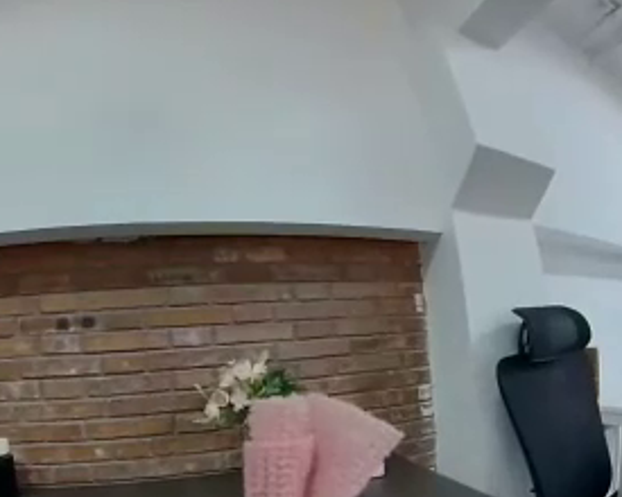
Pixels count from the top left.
Question: Which has more distance from the camera: the spot at pixel (173, 333) or the spot at pixel (326, 46)? Answer in a sentence.
Answer: The spot at pixel (326, 46) is farther.

Question: Who's farther from the camera here, the spot at pixel (491, 317) or the spot at pixel (166, 150)? Tell me briefly.
Answer: Farther: the spot at pixel (491, 317)

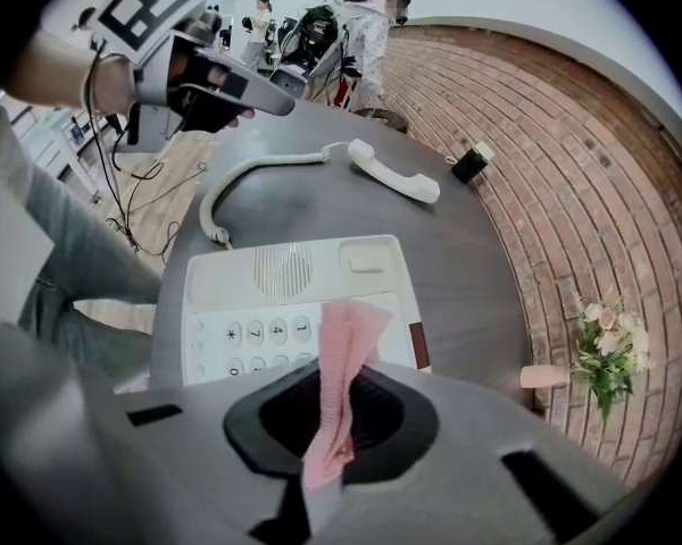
Question: Which has more distance from the camera: the spot at pixel (312, 298) or the pink cloth at (348, 337)? Answer in a sentence.
Answer: The spot at pixel (312, 298) is farther.

Question: Who's farther from the camera here, the desk phone at (276, 269) or the spot at pixel (236, 379)? Tell me briefly.
Answer: Farther: the desk phone at (276, 269)

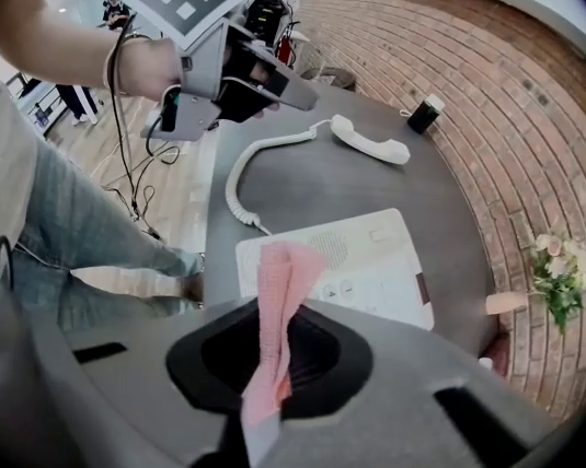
Question: Which has more distance from the camera: the spot at pixel (285, 283) or the spot at pixel (324, 299)? Answer in a sentence.
Answer: The spot at pixel (324, 299) is farther.

Question: Who's farther from the camera here, the spot at pixel (294, 206) or the cloth at (283, 279)? Tell me briefly.
Answer: Farther: the spot at pixel (294, 206)

